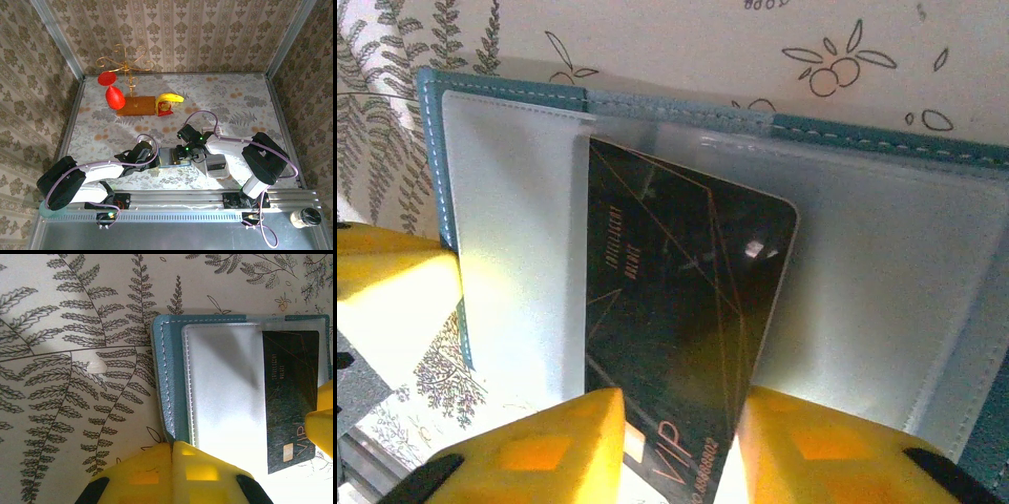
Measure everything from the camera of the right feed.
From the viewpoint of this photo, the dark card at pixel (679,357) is 9.2 cm away.
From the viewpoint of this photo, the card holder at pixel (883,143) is 7.4 cm away.
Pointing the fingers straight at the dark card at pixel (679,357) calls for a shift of 0.1 cm left and 1.1 cm up.
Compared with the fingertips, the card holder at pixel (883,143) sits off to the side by 3.6 cm right.
